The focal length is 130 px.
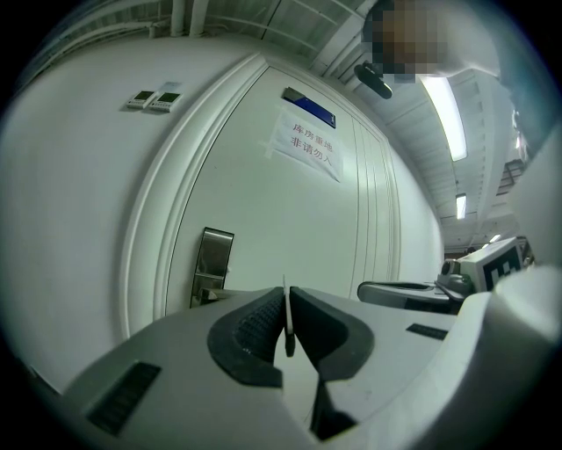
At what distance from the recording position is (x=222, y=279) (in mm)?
275

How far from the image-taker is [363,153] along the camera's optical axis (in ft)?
2.041

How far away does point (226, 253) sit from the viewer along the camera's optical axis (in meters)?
0.290

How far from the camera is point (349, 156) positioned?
1.821 ft

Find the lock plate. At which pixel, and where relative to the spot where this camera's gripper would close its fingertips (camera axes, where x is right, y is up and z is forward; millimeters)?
(212, 264), offset (-169, -42, 161)

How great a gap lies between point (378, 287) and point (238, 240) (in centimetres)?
29.0

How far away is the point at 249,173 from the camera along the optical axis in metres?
0.346

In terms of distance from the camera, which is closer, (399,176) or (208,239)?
(208,239)

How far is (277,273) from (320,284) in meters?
0.155

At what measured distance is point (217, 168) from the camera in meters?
0.310

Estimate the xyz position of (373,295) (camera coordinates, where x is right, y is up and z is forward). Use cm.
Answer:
(10.1, -8.3, 12.2)

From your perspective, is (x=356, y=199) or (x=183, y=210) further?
(x=356, y=199)

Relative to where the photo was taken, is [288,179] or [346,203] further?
[346,203]

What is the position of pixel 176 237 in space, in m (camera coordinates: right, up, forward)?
(-0.244, -0.034, 0.250)

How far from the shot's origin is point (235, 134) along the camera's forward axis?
1.122 ft

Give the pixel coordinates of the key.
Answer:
(288, 323)

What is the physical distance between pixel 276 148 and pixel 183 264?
41.2 centimetres

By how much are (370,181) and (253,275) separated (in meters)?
0.690

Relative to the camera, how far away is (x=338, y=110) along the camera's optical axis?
0.610m
